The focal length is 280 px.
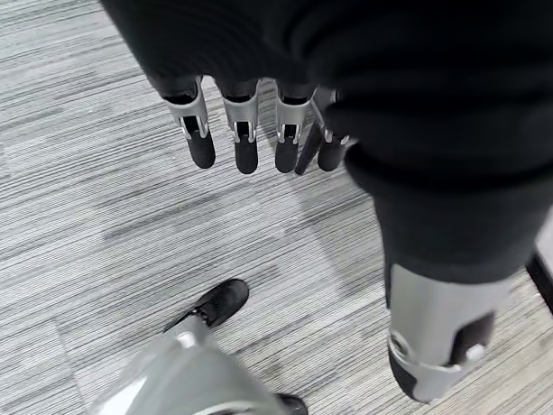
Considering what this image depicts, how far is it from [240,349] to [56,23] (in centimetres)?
86.5

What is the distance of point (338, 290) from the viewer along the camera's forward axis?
0.615 metres

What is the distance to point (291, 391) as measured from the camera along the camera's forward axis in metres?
0.547

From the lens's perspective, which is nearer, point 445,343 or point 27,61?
point 445,343

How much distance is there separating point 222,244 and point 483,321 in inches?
21.78

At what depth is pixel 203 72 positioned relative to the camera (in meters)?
0.083

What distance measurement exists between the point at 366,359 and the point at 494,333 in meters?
0.333

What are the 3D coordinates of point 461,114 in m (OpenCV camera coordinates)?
(0.035, -0.018, 0.055)

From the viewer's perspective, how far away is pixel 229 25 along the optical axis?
0.065 meters

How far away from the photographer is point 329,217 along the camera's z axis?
65.9cm

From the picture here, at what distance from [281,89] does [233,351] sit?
0.550 metres

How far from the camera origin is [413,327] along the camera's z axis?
3.79 inches

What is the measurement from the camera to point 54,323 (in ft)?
1.717

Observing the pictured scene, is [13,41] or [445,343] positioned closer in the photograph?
[445,343]

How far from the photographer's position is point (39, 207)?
1.891 ft

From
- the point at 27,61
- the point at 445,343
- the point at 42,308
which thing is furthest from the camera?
the point at 27,61

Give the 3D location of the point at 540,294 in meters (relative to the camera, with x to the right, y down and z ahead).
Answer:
(0.676, 0.223, 0.688)

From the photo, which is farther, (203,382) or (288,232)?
(288,232)

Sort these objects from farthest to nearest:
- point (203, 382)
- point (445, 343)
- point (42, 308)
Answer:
1. point (42, 308)
2. point (203, 382)
3. point (445, 343)

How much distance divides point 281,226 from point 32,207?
19.77 inches

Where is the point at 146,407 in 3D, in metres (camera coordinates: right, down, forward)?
(-0.109, 0.168, 0.228)

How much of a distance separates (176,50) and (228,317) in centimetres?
55.4

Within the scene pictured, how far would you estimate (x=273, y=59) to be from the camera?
7.3 centimetres
